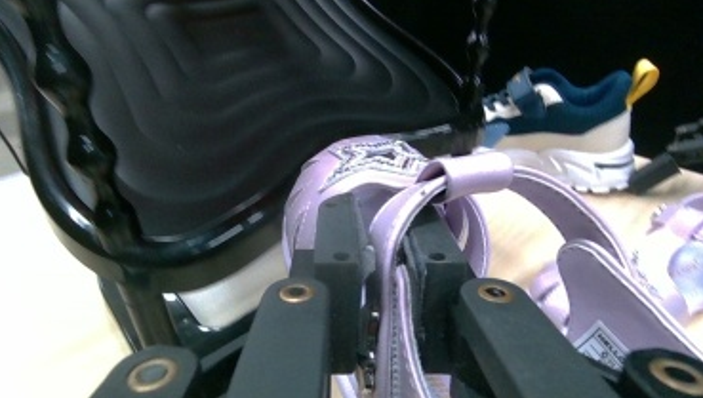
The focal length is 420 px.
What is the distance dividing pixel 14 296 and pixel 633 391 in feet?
1.153

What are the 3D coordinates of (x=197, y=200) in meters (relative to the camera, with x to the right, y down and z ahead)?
(-0.073, 0.001, 0.191)

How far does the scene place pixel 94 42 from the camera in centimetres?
23.6

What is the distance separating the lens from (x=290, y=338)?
0.061m

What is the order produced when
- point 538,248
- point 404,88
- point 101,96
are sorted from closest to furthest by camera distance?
1. point 101,96
2. point 404,88
3. point 538,248

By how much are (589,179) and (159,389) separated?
0.434 meters

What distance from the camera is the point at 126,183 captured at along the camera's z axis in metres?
0.191

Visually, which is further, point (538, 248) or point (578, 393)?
point (538, 248)

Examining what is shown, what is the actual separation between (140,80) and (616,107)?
39.0cm

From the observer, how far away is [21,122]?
18.7 centimetres

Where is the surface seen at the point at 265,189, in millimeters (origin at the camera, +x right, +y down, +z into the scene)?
(-39, -4, 185)

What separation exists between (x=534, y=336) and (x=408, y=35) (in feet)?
1.027

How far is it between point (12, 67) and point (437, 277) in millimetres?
239

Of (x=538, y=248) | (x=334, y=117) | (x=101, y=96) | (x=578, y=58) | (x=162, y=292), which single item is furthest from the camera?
(x=578, y=58)

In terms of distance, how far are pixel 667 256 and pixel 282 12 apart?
30.9 cm

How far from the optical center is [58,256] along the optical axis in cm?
30.9

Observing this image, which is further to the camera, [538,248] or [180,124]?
[538,248]

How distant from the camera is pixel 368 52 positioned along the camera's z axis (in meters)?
0.321

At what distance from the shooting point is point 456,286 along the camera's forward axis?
0.079m

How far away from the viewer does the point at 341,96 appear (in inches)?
10.94

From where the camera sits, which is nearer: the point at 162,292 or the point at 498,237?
the point at 162,292

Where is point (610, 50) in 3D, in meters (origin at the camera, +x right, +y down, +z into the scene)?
(0.410, -0.236, 0.670)

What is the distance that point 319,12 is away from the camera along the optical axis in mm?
336
